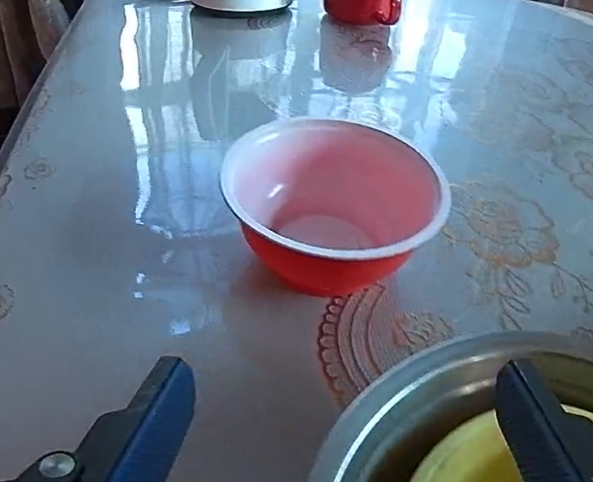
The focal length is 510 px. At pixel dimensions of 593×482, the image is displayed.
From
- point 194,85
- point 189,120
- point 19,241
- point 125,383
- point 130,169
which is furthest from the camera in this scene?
point 194,85

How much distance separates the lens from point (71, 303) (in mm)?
247

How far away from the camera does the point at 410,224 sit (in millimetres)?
266

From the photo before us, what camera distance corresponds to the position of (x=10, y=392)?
0.203 meters

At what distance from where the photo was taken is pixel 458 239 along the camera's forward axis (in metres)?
0.304

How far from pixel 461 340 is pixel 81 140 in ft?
1.010

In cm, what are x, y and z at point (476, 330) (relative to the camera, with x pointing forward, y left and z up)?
(25.2, -9.4, -4.8)

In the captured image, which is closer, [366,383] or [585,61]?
[366,383]

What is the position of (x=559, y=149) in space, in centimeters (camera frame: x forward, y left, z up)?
(40.1, -23.4, 8.1)

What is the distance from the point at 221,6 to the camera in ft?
1.786

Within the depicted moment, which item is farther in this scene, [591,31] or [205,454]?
[591,31]

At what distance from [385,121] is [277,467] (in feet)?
0.979

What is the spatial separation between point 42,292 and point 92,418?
84 mm

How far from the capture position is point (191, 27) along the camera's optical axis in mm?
536

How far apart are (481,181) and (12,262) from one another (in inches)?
12.64

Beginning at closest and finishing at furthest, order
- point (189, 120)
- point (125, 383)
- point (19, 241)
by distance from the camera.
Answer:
point (125, 383)
point (19, 241)
point (189, 120)

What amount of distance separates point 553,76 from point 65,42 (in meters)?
0.582

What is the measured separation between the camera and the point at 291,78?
1.479ft

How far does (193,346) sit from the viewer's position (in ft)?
0.771

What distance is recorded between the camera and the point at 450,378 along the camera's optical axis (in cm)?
17.2

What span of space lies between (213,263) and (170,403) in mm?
175

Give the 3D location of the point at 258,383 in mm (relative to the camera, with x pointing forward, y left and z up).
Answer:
(223, 18, -64)

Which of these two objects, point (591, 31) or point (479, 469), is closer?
point (479, 469)
